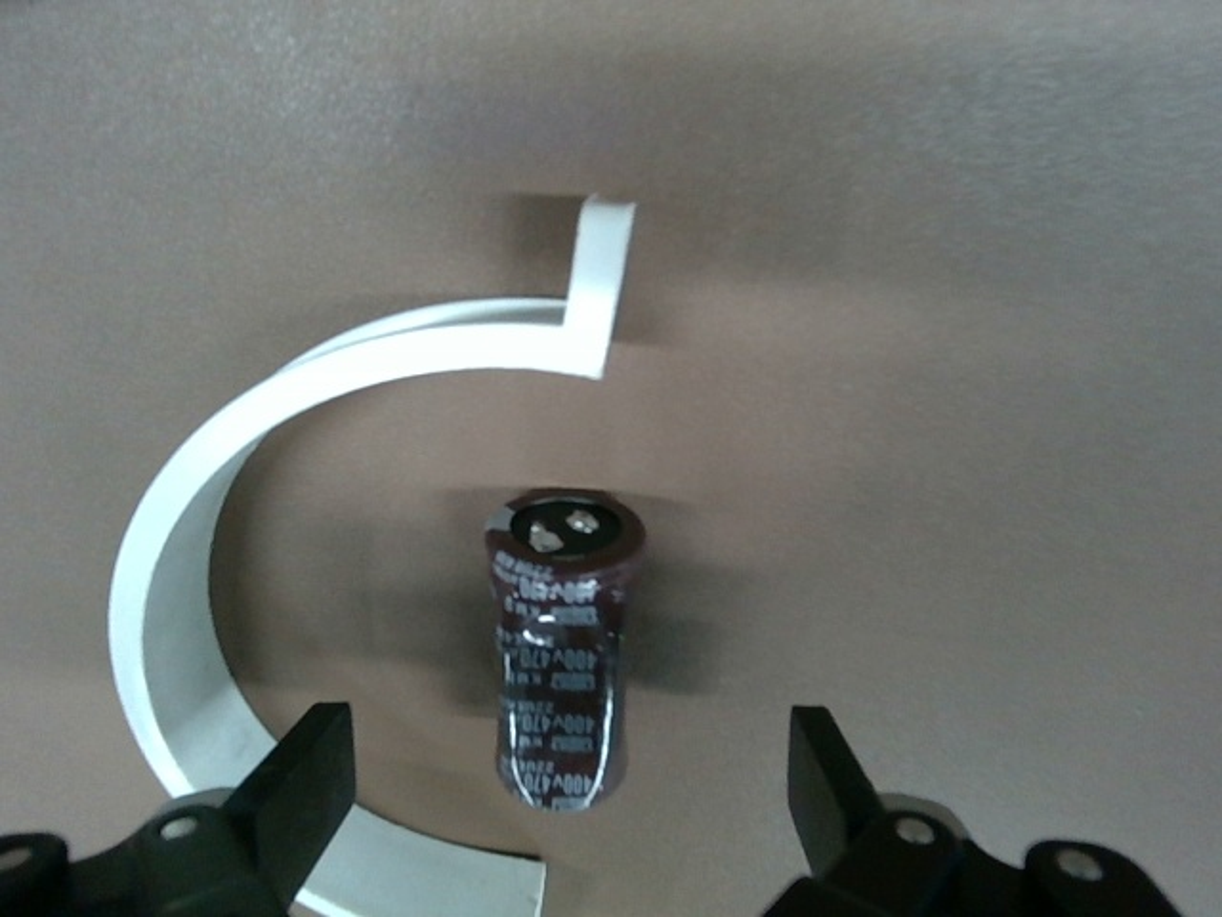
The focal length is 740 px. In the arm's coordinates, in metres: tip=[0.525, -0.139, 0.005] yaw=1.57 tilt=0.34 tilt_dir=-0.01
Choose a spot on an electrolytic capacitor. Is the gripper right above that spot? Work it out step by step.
Electrolytic capacitor: pixel (560, 650)
Going straight down, the gripper lands at: (570, 746)
Error right in the image ≈ 0.001 m
Error up in the image ≈ 0.038 m
Image right, in the arm's axes = (cos(yaw), sin(yaw)) = (cos(1.57), sin(1.57)) = (0.001, 1.000)
Image up, in the arm's axes = (-sin(yaw), cos(yaw)) = (-1.000, 0.001)
Move = error right · image right + error up · image up = 0.001 · (0.001, 1.000) + 0.038 · (-1.000, 0.001) = (-0.038, 0.001) m
New position = tip + move = (0.525, -0.139) + (-0.038, 0.001) = (0.487, -0.138) m
Length of the move = √((-0.038)² + 0.001²) = 0.038 m
Lined up (within 0.02 m)? 0.038 ≥ 0.02, so no
